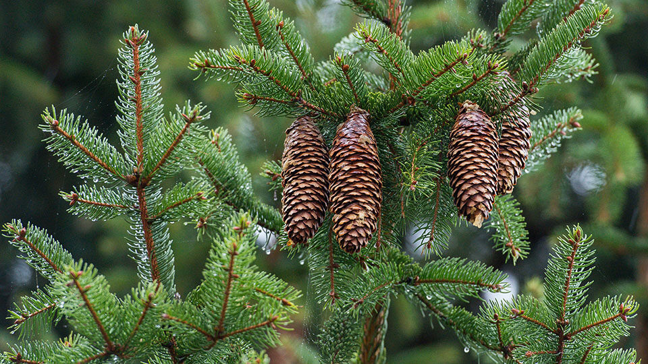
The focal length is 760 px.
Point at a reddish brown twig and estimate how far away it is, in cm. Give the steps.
Pixel: (227, 286)
Edge pixels: (218, 335), (239, 232)
Span in the image = √((239 - 218)² + (335 - 232)²) = 105 px
Real span ≈ 7.6 cm
Distance from the camera = focal length × real span / span in the image = 760 × 7.6 / 105 = 55.0 cm
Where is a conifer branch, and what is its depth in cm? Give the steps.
Pixel: (138, 97)
Edge pixels: (133, 27), (140, 172)
Span in the image = √((140 - 133)² + (172 - 27)²) = 145 px
Real span ≈ 12.6 cm
Distance from the camera = focal length × real span / span in the image = 760 × 12.6 / 145 = 66.0 cm
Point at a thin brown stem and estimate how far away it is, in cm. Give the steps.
Pixel: (544, 70)
Edge pixels: (491, 116), (609, 9)
Span in the image = √((609 - 491)² + (116 - 9)²) = 159 px
Real span ≈ 13.9 cm
Distance from the camera = focal length × real span / span in the image = 760 × 13.9 / 159 = 66.4 cm
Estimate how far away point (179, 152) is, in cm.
64.2
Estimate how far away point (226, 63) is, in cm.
66.4
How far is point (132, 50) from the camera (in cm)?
64.2
